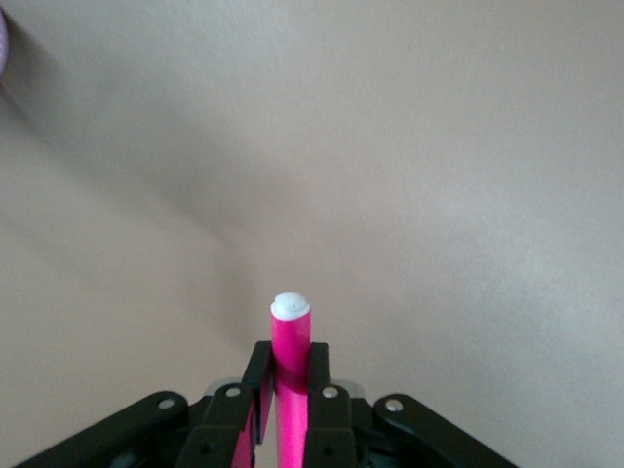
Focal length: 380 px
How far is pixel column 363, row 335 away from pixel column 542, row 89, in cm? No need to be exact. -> 21 cm.
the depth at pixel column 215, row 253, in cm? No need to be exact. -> 28 cm.
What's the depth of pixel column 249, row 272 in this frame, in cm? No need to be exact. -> 29 cm.
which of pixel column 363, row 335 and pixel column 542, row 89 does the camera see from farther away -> Pixel column 363, row 335.
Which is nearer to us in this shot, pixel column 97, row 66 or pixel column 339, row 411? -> Pixel column 339, row 411.
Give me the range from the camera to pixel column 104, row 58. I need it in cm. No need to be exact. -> 25 cm.
